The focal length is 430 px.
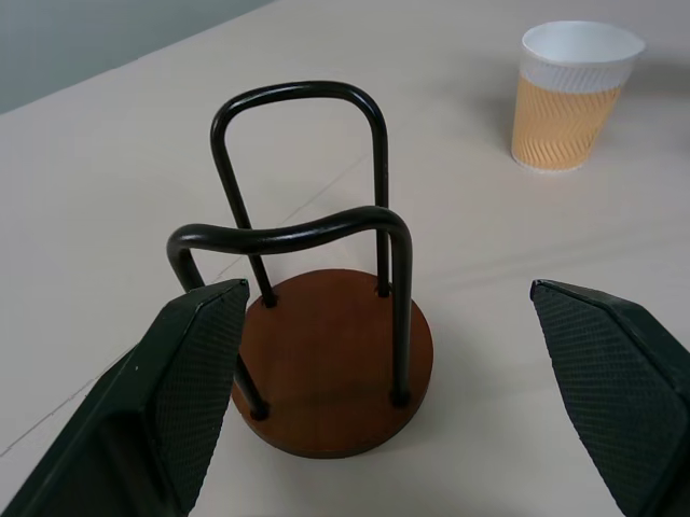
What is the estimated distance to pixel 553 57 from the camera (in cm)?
29.0

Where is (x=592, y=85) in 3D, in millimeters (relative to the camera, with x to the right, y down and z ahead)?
(153, -109, 262)

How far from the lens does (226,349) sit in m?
0.091

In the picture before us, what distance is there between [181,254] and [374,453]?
0.126m

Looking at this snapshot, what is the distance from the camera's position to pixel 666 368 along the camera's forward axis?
0.205 ft

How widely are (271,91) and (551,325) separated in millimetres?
116

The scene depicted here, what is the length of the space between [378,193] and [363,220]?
8.0 centimetres

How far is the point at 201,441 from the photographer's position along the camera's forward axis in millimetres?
75

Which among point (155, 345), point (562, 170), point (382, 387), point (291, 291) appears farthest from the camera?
point (562, 170)

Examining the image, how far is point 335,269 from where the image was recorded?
25.4cm

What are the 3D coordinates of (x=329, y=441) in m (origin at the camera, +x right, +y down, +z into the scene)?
(-0.007, 0.078, 0.182)

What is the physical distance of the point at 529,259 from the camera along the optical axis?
255 mm

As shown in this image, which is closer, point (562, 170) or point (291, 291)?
point (291, 291)

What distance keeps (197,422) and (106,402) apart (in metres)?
0.018

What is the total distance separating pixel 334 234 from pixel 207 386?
0.044 m

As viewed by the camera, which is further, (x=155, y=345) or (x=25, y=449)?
(x=25, y=449)

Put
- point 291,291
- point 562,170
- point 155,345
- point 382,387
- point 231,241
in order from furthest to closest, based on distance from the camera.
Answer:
point 562,170, point 291,291, point 382,387, point 231,241, point 155,345

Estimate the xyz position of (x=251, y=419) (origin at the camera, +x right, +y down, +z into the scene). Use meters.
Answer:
(-0.043, 0.073, 0.193)

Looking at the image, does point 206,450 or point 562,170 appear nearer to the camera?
point 206,450

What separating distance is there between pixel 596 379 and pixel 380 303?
15.5 cm

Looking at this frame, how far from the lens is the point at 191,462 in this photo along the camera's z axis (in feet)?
0.233

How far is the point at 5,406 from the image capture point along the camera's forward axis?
230 millimetres

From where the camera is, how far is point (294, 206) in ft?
1.034
